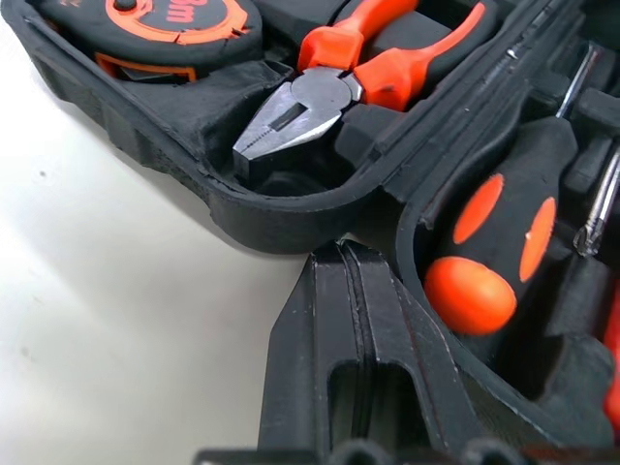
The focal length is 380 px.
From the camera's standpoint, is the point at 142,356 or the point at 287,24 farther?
the point at 287,24

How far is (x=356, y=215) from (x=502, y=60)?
0.249 ft

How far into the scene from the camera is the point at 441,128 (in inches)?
4.09

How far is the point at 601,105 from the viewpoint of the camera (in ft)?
0.412

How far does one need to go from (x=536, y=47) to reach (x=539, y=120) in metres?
0.030

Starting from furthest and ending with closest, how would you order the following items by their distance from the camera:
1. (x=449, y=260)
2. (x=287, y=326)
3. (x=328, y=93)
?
1. (x=328, y=93)
2. (x=449, y=260)
3. (x=287, y=326)

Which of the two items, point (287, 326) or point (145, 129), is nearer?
point (287, 326)

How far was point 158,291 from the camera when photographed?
102 mm

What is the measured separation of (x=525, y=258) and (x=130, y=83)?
4.63 inches

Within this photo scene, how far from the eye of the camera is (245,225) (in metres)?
0.090

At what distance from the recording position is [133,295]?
101 mm

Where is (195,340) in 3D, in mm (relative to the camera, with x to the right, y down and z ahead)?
(-29, 27, 96)

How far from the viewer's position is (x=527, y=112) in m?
0.123

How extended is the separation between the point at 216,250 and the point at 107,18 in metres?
0.077

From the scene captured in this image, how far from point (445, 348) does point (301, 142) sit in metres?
0.064

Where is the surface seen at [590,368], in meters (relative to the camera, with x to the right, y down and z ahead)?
(0.058, 0.028, 0.079)

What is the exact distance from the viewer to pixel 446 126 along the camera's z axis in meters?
0.105

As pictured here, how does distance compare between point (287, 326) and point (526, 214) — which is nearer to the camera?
point (287, 326)

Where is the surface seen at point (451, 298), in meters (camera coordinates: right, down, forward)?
(0.032, 0.014, 0.087)

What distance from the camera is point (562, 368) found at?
76mm

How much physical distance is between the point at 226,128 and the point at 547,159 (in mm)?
92

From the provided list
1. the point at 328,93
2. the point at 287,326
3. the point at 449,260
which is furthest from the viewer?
the point at 328,93

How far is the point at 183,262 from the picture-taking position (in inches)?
4.20
